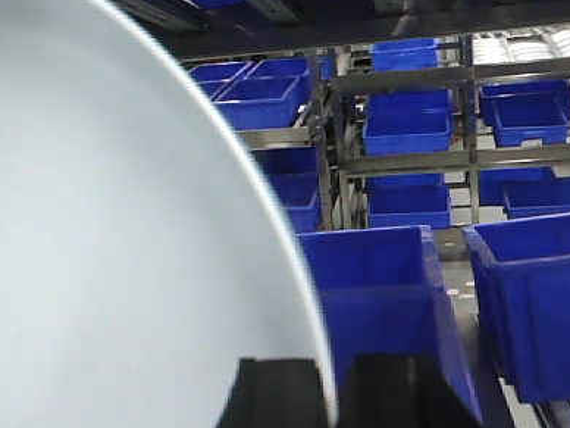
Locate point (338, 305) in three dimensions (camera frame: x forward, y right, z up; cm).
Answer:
(71.7, 5.3, -9.0)

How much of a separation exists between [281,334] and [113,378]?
0.160 ft

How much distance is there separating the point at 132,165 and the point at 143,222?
0.042ft

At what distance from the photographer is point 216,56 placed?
1.033 metres

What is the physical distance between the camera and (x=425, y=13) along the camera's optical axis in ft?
3.230

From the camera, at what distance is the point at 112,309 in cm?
16.8

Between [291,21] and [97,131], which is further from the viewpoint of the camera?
[291,21]

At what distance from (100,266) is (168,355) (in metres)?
0.026

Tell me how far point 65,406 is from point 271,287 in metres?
0.065

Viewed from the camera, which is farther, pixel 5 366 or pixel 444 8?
pixel 444 8

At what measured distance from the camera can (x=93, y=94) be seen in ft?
0.528

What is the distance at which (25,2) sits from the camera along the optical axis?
0.512 feet

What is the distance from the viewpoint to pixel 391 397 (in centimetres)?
10.4

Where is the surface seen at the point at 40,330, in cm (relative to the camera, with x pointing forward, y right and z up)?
(17.4, -5.7, -2.7)

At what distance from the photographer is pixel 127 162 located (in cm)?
16.2

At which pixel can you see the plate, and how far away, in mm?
(50, 293), 172 mm

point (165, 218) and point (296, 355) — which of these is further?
point (165, 218)

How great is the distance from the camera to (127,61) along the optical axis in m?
0.150
